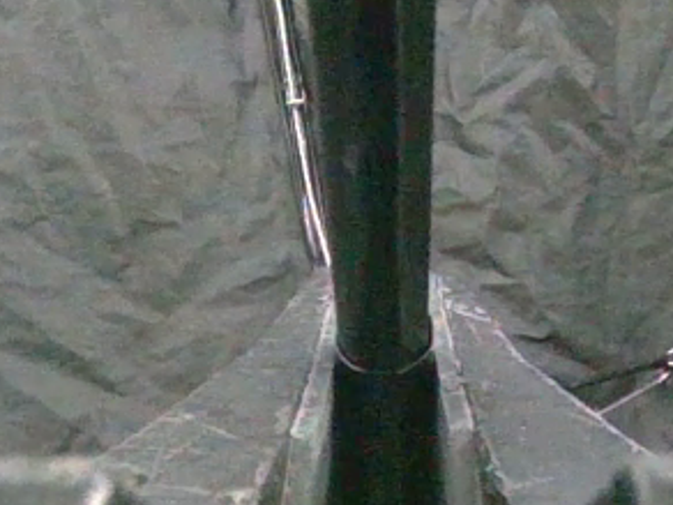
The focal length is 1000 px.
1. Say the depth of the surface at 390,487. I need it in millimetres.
~116 millimetres.
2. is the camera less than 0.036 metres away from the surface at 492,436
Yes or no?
No.
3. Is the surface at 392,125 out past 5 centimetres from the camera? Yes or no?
Yes.
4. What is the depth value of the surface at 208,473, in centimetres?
~7.9 centimetres.
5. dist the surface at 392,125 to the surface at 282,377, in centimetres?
~3.1 centimetres.
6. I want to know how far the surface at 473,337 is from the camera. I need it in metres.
~0.114 metres.
